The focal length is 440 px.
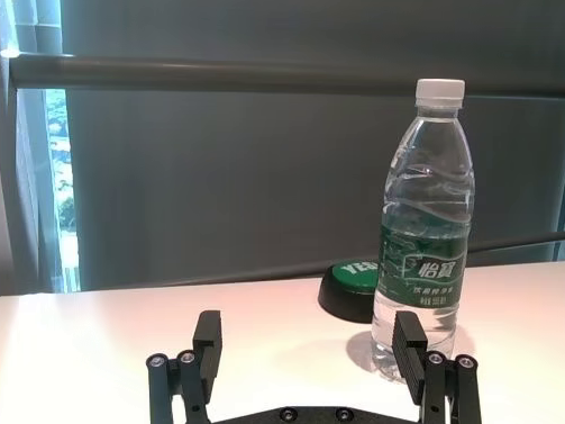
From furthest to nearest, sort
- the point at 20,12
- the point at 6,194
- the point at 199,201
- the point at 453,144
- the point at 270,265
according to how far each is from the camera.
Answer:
the point at 270,265 > the point at 199,201 > the point at 20,12 > the point at 6,194 > the point at 453,144

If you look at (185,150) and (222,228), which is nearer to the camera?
(185,150)

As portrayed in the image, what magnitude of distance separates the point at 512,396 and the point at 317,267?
55.2 cm

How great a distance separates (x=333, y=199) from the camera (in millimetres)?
1076

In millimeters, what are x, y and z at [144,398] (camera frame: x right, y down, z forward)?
(-98, 132, 313)

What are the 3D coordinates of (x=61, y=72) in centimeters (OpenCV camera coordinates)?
(-29.0, -18.3, 57.1)

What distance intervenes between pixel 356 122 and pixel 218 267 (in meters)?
0.470

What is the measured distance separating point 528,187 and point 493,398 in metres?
1.145

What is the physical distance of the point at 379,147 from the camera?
1.079 meters

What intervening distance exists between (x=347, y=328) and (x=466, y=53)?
934 mm

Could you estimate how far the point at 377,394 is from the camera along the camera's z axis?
1.065 ft

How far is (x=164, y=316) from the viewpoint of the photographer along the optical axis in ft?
1.381

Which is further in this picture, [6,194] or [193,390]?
[6,194]

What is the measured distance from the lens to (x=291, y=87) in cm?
68.7

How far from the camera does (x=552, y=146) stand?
127.5 centimetres

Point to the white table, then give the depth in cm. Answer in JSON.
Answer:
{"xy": [65, 352], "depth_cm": 36.2}

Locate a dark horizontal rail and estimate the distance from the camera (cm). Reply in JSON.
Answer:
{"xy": [211, 74], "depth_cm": 63.8}

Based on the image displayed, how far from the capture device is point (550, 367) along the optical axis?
14.18 inches

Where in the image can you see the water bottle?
(424,229)

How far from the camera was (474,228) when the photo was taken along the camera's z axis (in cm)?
126.2
